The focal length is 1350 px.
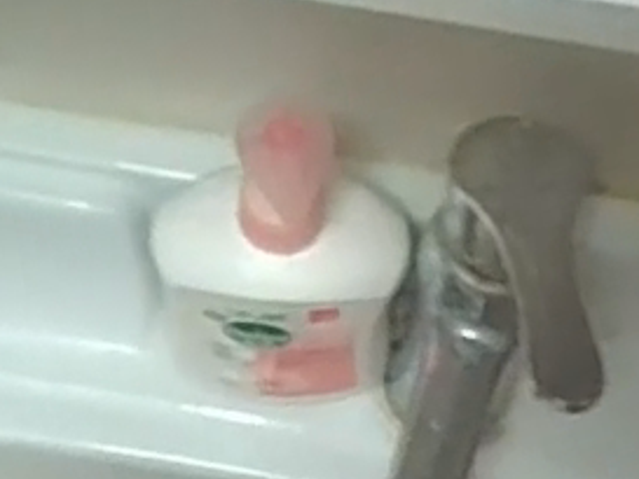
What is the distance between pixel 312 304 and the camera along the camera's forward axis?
501mm

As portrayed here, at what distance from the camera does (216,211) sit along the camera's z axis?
492 millimetres

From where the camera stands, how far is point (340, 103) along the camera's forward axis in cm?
55.8

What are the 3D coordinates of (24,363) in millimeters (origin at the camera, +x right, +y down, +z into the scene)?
(-135, 57, 614)

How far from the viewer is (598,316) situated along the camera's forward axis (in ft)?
2.06

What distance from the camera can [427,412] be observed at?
0.47 meters

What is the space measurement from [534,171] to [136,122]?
0.19m

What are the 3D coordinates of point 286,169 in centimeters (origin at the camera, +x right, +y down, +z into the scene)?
(-1.1, -2.3, 44.7)

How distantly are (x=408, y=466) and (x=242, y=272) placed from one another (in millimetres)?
94

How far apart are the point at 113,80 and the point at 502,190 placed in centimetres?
18.9

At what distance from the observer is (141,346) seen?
0.60 m

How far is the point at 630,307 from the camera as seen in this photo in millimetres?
620

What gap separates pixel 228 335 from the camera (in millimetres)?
529

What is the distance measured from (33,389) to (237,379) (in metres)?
0.11

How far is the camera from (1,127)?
0.57 metres

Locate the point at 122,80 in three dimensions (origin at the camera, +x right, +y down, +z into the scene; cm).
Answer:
(-7.9, -6.3, 54.8)
